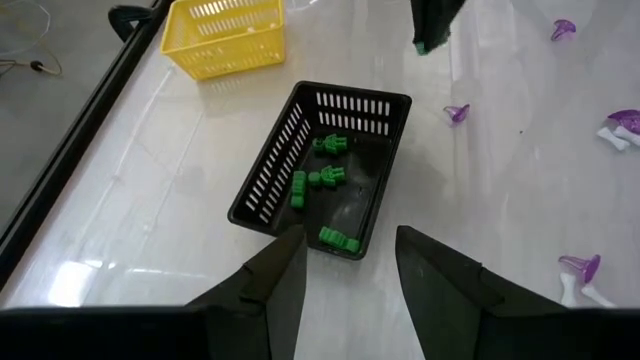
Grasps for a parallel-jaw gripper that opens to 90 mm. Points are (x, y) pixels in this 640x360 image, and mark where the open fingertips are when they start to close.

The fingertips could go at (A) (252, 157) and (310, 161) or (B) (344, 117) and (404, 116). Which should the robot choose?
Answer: A

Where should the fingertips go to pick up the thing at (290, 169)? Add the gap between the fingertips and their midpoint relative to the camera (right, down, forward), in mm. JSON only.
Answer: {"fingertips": [[330, 199], [339, 166]], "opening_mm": 37, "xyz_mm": [12, 0, 311]}

